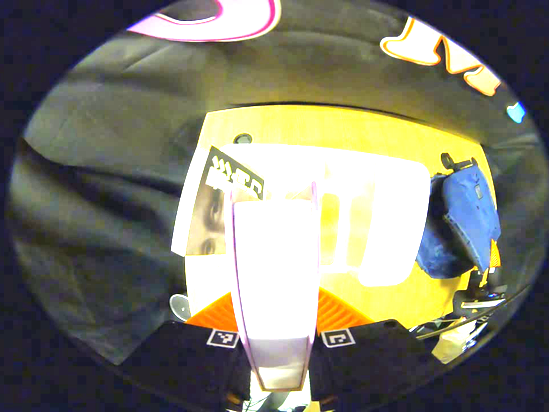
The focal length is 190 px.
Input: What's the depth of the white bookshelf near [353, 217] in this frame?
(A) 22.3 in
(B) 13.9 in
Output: (B)
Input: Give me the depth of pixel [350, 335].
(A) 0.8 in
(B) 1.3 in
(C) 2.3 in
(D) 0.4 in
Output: (C)
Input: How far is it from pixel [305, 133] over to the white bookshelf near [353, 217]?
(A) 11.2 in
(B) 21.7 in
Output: (A)
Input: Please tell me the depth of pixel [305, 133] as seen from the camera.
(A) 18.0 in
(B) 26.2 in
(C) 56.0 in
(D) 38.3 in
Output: (A)
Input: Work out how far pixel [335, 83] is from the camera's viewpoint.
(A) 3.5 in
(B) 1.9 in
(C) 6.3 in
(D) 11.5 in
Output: (D)
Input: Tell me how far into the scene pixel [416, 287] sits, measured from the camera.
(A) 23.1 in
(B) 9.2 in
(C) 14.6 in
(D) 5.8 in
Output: (C)
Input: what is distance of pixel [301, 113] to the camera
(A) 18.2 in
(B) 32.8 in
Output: (A)
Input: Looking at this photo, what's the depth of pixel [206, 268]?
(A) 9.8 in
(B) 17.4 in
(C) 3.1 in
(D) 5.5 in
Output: (B)
